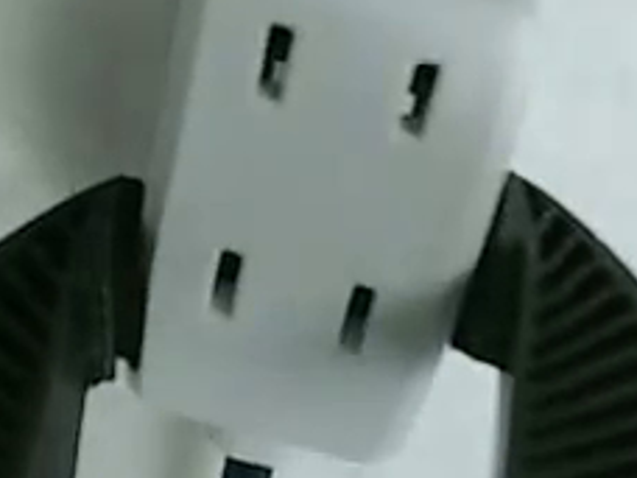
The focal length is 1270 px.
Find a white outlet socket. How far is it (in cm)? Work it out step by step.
Location: (339, 163)
Opposite edges: (158, 147), (493, 214)
Span in pixels = √((493 − 158)² + (214 − 147)²) = 342 px
Actual span ≈ 3.3 cm
Distance = focal length × actual span ÷ span in pixels = 1270 × 3.3 ÷ 342 = 12.3 cm
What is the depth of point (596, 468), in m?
0.094
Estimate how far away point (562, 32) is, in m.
0.154
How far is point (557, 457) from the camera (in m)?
0.095
